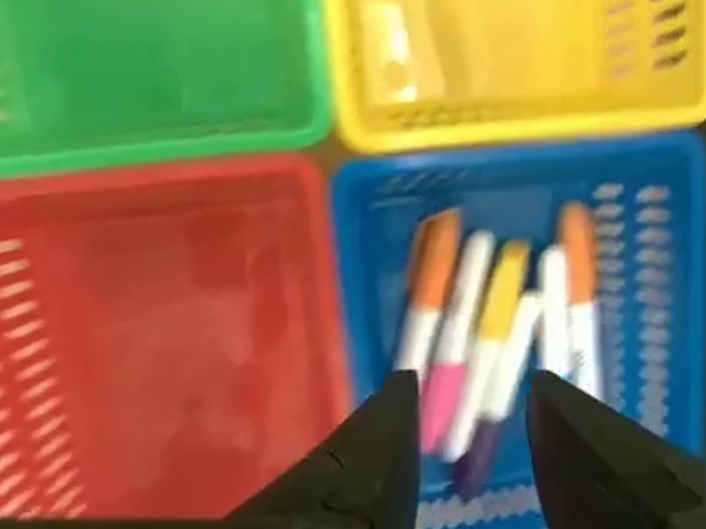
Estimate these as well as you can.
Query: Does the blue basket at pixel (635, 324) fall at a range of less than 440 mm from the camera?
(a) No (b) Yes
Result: (b)
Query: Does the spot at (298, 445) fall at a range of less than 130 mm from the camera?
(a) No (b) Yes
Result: (a)
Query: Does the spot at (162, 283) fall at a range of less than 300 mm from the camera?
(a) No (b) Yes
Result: (b)
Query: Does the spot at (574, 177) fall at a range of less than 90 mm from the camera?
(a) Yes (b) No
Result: (b)
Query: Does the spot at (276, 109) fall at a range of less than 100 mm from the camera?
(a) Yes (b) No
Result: (b)
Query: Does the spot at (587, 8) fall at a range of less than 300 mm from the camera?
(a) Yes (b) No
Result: (a)
